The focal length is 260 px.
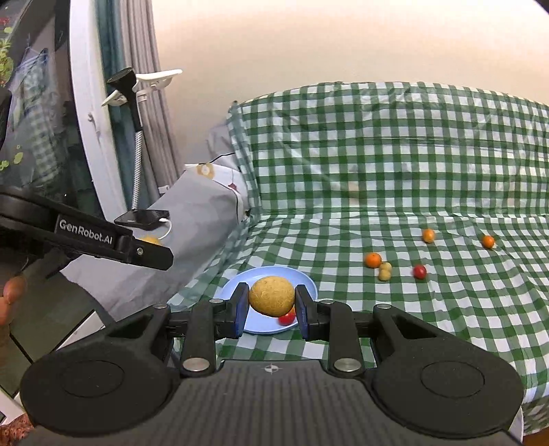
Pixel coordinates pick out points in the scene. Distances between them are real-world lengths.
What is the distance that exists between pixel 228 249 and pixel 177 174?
2.500ft

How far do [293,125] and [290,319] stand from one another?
63.9 centimetres

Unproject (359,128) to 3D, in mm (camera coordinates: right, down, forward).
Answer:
(279, -326, 749)

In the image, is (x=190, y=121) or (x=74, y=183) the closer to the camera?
(x=190, y=121)

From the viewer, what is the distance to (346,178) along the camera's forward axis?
0.81 meters

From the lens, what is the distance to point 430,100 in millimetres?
644

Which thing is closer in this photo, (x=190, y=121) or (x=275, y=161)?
(x=275, y=161)

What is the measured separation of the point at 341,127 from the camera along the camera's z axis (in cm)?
76.9

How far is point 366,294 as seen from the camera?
1.623 ft

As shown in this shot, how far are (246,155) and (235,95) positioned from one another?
0.37 m

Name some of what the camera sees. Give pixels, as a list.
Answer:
- red fruit (287, 319)

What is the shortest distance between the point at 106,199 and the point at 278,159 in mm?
909

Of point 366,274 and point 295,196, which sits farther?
point 295,196

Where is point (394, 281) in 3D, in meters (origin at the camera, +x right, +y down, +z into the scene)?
(0.268, 0.113, 0.511)

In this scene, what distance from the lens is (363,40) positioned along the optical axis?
725 millimetres

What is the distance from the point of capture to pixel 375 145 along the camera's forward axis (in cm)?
75.0

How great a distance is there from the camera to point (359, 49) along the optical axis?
74.8cm

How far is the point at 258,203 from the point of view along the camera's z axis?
0.87 metres
